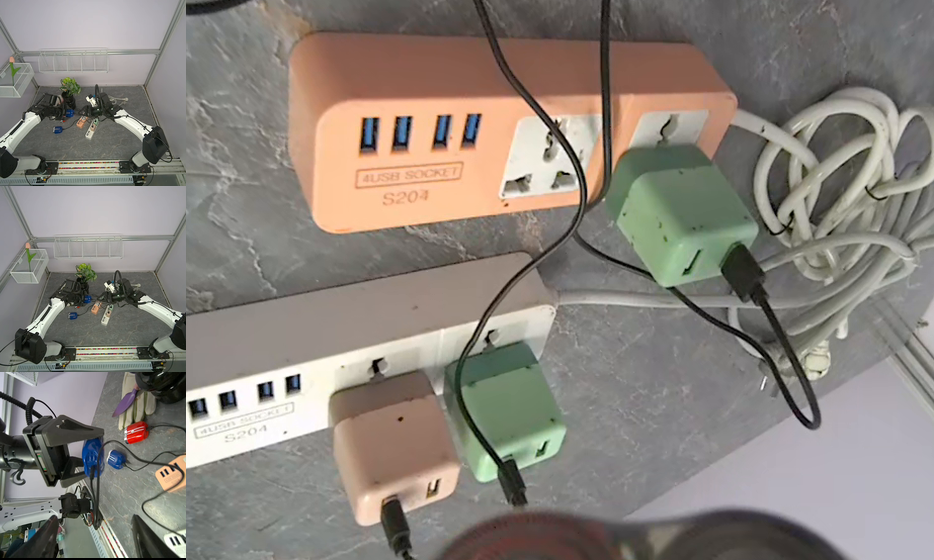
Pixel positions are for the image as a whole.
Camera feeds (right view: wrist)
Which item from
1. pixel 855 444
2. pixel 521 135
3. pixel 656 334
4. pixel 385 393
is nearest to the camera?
pixel 521 135

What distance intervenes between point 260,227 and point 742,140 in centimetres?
22.3

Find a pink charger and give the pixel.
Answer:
(391, 448)

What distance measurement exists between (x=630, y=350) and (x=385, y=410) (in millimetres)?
210

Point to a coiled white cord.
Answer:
(844,191)

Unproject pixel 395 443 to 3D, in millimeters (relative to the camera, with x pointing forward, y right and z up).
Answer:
(274, -63, -59)

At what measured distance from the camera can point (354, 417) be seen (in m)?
0.276

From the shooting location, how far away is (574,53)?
0.783 feet

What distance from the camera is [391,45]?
21.0cm

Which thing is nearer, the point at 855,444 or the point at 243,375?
the point at 243,375

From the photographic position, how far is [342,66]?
197 mm

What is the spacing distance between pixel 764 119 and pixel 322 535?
0.355 metres

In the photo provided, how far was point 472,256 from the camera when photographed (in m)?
0.310

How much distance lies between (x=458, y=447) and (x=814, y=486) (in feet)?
2.084

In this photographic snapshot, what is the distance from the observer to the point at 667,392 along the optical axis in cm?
54.1

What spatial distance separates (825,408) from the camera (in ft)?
2.770

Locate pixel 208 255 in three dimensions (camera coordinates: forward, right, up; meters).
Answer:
(0.246, -0.120, 0.008)

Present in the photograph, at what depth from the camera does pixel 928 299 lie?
71.8 cm
